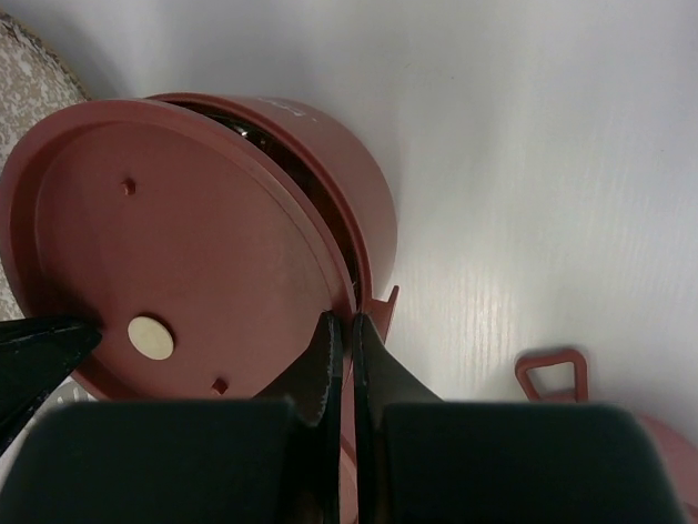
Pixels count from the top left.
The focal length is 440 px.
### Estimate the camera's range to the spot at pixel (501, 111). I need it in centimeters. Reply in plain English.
The distance between the lens and the spot at pixel (501, 111) is 21.5cm.

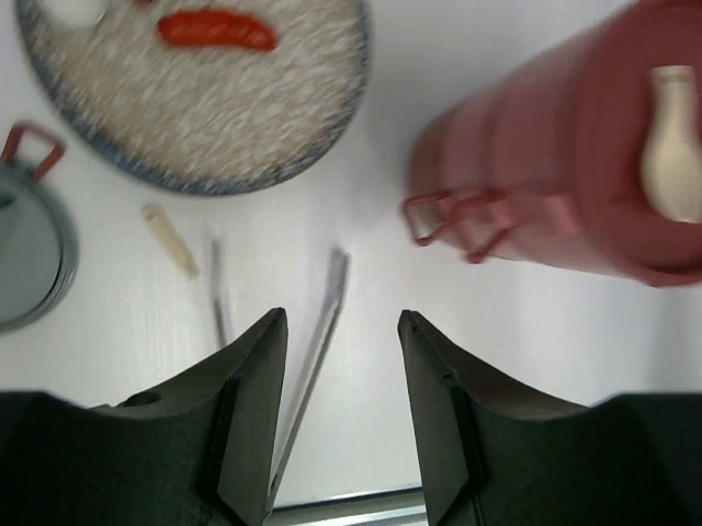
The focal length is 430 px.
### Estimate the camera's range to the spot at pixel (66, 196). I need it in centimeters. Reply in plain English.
The distance between the lens and the spot at pixel (66, 196) is 35.4cm.

